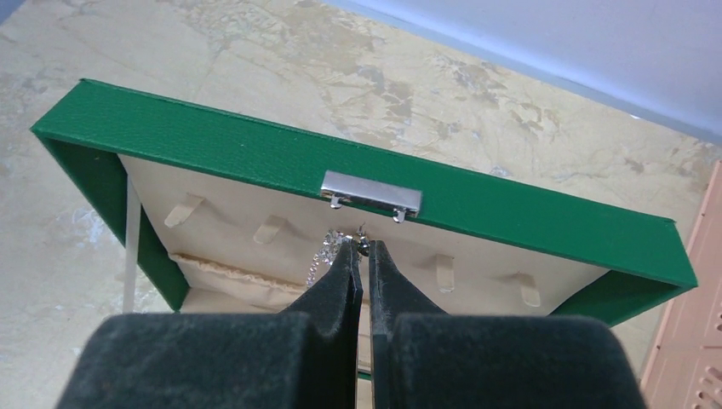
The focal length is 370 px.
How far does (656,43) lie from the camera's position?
1.236 feet

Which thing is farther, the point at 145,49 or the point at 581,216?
the point at 145,49

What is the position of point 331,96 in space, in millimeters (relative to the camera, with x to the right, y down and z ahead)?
(-39, -123, 399)

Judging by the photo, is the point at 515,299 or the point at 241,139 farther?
the point at 515,299

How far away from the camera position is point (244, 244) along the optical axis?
0.644ft

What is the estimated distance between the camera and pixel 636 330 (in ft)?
1.120

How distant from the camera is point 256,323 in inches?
1.34

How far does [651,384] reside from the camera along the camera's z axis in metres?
0.316

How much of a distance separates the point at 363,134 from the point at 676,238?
0.962 ft

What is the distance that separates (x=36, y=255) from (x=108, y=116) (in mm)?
280

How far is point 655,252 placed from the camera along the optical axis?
0.129 m

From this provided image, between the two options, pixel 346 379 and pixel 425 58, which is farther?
pixel 425 58

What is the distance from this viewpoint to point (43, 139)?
0.403 feet

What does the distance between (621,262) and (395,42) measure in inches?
15.09

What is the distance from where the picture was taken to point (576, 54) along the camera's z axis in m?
0.419

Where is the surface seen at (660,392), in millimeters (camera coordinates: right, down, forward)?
(244, 151, 305)

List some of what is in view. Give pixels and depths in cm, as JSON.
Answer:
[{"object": "green box", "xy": [256, 153], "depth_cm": 12.6}]

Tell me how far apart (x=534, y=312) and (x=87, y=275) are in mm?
348
